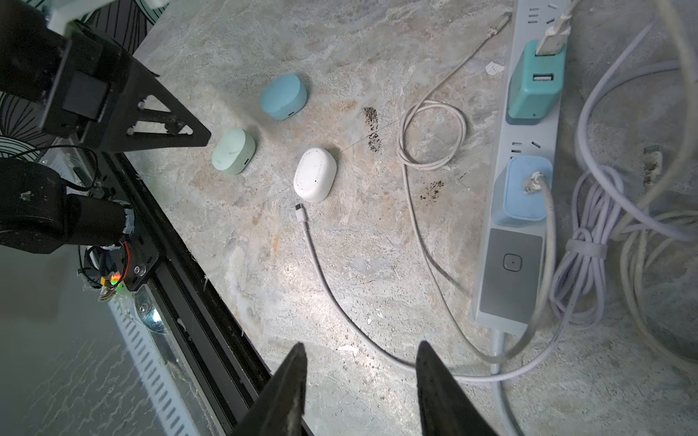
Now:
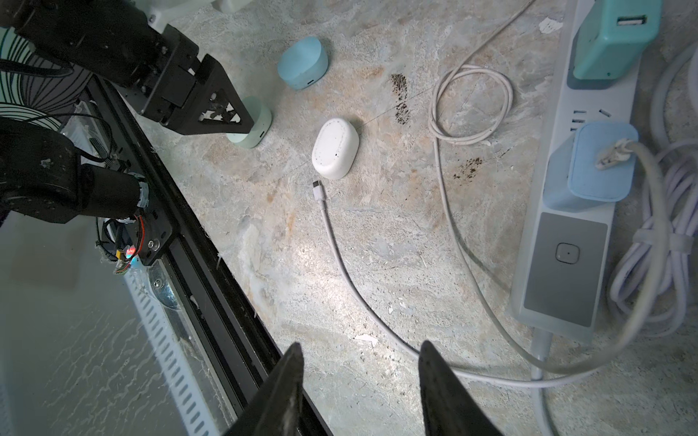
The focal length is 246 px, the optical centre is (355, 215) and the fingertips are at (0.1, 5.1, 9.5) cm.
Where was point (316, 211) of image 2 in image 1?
[299, 232]
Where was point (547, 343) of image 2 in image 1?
[502, 341]
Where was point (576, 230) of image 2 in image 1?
[519, 243]
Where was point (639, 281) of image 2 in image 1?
[572, 283]
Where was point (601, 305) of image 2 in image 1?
[545, 305]
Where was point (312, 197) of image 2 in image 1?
[294, 219]
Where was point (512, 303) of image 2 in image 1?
[472, 308]
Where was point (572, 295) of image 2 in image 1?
[518, 298]
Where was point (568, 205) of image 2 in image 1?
[510, 222]
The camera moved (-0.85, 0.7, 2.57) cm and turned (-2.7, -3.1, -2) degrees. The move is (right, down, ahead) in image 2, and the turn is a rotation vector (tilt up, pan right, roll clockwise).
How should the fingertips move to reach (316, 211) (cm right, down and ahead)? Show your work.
Match in image 1: (299, 232)
Lens distortion: small
With the camera's turn undone = (299, 232) rotated by (2.7, 3.1, 2) degrees = (313, 219)
Parallax in y = 219 - 211 = 8 px, too small to triangulate
Estimated depth: about 27.4 cm
Right of the camera = (x - centre x) * depth / focal length = (316 - 355) * 27.4 / 246 = -4.3 cm
Down from the camera = (y - centre y) * depth / focal length = (211 - 215) * 27.4 / 246 = -0.4 cm
Offset = (right, down, depth) - fingertips = (-4.3, -0.4, 27.4) - (0.1, 5.1, 9.5) = (-4.4, -5.5, 17.9) cm
If I closed now, would that point be between the fingertips? no
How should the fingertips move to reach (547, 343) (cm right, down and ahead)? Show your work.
Match in image 1: (502, 341)
Lens distortion: small
With the camera's turn undone = (502, 341) rotated by (2.7, 3.1, 2) degrees = (513, 336)
Parallax in x = 513 - 547 = -34 px
Pixels from centre = 513 - 355 = 158 px
Depth = (focal length * move right - pixels from centre * move ahead) / parallax = (246 * (-0.85) - 158 * 2.57) / (-34) = (-209.1 - 406.06) / (-34) = -615.16 / (-34) = 18.1 cm
Right of the camera: about 14.2 cm
Down from the camera: about 8.8 cm
Offset = (right, down, depth) - fingertips = (14.2, 8.8, 18.1) - (0.1, 5.1, 9.5) = (14.1, 3.7, 8.6) cm
If I closed now, would that point be between the fingertips? no
